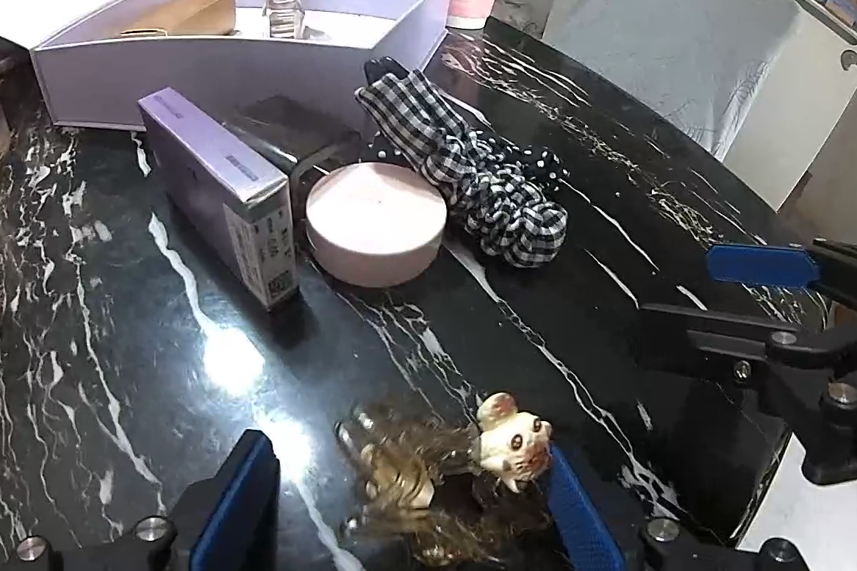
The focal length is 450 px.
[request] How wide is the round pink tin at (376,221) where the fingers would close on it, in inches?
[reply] 1.9 inches
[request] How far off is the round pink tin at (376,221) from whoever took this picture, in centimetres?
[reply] 14.9 centimetres
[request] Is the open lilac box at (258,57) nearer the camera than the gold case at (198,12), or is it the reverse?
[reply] the open lilac box
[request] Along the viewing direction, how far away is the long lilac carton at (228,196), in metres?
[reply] 0.114 metres
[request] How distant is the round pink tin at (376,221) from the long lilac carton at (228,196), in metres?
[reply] 0.052 metres
